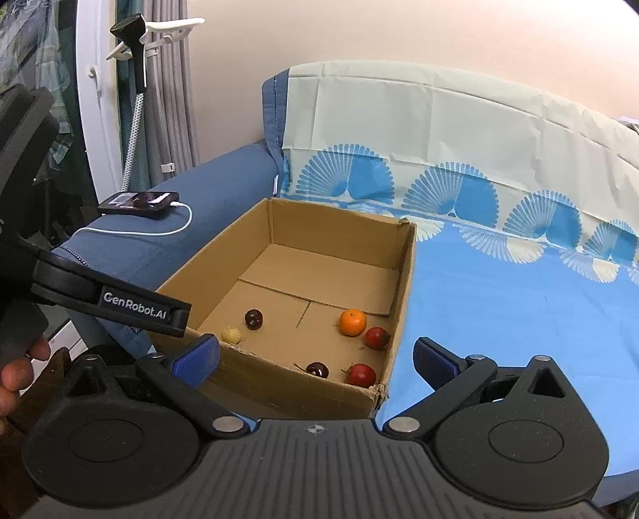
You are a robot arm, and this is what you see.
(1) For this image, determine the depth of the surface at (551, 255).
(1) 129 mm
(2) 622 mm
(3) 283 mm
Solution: 2
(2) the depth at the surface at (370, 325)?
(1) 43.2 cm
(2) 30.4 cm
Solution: 1
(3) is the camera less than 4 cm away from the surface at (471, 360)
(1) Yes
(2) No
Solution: 2
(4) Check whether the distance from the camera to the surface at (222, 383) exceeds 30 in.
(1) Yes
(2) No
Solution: 2
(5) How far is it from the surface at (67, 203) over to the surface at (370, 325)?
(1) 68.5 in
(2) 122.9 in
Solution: 1
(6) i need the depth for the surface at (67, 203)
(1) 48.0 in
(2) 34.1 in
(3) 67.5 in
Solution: 1
